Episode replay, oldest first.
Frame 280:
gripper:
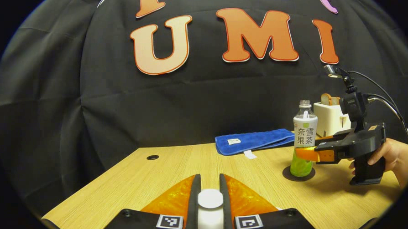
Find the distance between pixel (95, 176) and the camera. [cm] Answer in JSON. {"value_cm": 59.8}
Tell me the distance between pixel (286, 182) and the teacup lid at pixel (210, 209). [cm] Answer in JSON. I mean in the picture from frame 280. {"value_cm": 30.3}
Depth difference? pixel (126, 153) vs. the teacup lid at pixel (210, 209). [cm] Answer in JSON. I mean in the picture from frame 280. {"value_cm": 64.8}
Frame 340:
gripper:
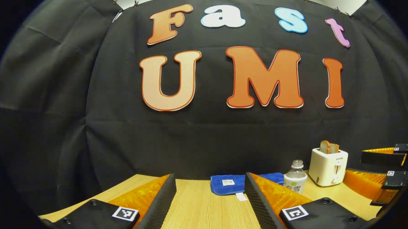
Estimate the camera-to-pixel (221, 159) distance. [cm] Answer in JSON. {"value_cm": 65.2}
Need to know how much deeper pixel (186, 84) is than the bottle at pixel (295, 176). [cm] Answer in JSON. {"value_cm": 40.3}
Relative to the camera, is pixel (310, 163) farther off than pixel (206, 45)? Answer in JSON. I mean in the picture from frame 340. {"value": false}
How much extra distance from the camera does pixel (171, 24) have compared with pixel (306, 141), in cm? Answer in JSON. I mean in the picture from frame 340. {"value_cm": 14.5}
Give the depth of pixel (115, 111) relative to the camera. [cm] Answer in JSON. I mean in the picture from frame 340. {"value_cm": 66.9}
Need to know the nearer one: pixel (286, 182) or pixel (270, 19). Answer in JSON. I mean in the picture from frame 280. {"value": "pixel (286, 182)"}
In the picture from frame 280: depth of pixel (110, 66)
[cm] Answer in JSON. {"value_cm": 61.7}
